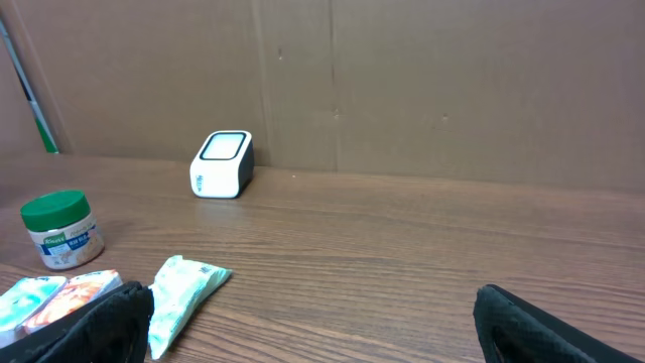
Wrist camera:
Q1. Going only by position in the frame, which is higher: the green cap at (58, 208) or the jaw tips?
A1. the green cap at (58, 208)

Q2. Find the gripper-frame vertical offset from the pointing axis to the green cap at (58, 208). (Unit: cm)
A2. down by 12.2

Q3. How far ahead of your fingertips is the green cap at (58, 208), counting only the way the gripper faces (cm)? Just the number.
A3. 26.7

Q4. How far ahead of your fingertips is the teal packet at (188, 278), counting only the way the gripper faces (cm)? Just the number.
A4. 20.0

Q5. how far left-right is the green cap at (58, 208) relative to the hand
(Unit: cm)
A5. left by 31.6

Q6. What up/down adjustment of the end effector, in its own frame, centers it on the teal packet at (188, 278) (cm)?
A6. down by 16.9

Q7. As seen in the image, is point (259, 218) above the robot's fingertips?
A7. yes

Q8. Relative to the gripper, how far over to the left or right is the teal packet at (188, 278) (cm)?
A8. left by 14.1

